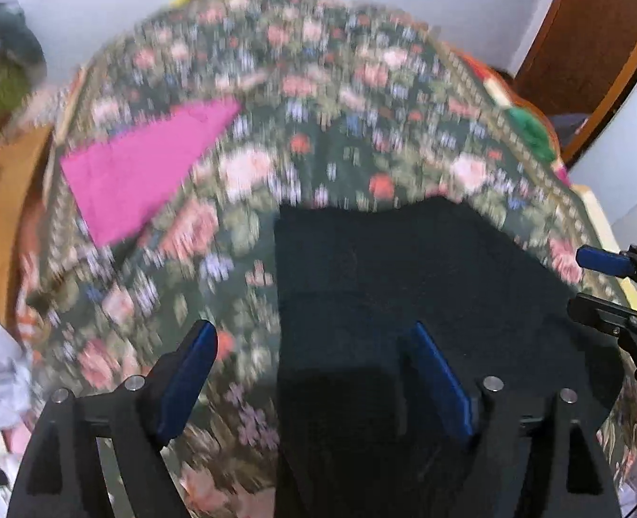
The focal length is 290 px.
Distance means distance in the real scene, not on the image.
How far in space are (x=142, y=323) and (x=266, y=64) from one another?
1.521ft

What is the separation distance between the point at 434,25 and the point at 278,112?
5.709 feet

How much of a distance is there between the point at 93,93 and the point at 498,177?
65.8 cm

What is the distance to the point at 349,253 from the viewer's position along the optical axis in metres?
0.196

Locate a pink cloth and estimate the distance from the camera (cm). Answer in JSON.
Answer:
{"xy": [141, 174], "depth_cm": 30.4}

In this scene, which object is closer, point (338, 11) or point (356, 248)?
point (356, 248)

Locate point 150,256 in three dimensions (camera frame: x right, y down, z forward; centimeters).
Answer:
(-16.5, -0.1, 25.3)

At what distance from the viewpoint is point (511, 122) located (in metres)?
0.353

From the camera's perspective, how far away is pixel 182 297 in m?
0.199

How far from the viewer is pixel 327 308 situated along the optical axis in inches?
6.70

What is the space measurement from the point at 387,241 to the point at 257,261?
0.096m

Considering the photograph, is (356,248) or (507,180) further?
(507,180)

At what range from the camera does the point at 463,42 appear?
136.1 cm

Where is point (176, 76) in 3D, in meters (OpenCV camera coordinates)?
(-0.248, -0.318, 0.392)

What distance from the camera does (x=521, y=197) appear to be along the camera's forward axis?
0.286 meters

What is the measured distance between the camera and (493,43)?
1367mm

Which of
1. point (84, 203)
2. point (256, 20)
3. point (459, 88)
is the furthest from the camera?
point (256, 20)

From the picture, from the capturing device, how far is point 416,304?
6.94 inches
